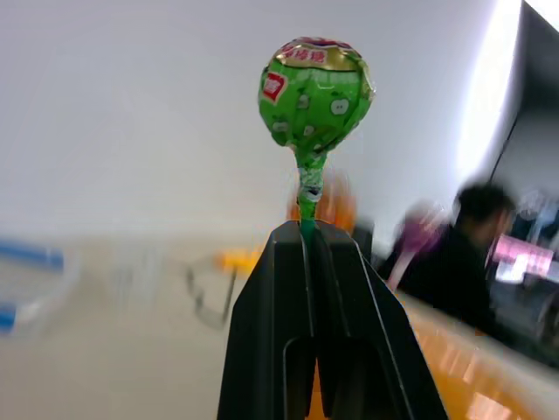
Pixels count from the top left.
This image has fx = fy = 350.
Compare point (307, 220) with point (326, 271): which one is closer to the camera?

point (326, 271)

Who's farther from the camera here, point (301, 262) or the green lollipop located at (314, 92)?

green lollipop located at (314, 92)

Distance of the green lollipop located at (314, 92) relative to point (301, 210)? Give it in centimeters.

3.4

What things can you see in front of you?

I can see a wrapped lollipop in my dark gripper, a pale table with blurry objects on it, a pale wall, and a dark-haired person in dark clothes near a bright screen.

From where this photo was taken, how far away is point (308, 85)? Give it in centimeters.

9.1

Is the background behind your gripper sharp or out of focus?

Out of focus

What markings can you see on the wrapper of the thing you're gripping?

The wrapper has small pale printed shapes, a red logo patch and a reddish top with a gold band.

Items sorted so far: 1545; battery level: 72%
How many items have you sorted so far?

1545 items

